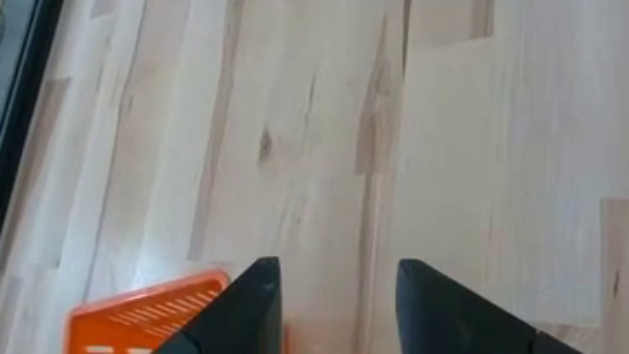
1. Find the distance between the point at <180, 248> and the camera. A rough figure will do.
about 34 cm
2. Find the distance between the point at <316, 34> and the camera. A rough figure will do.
about 33 cm
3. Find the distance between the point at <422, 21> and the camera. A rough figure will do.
about 29 cm
